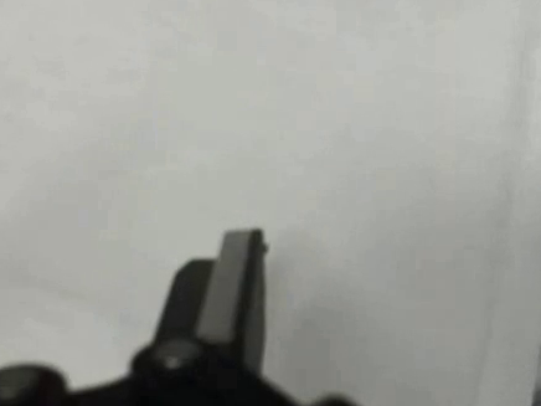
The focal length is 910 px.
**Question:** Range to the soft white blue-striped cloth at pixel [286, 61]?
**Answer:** 203 millimeters.

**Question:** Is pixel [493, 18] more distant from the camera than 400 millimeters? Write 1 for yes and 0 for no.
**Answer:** 0

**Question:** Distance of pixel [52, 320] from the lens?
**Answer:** 209 millimeters.

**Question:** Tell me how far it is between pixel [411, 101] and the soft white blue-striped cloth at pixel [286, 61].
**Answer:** 30 millimeters.

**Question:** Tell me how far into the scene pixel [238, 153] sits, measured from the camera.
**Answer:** 203 millimeters.

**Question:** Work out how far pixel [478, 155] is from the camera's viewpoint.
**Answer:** 193 millimeters.

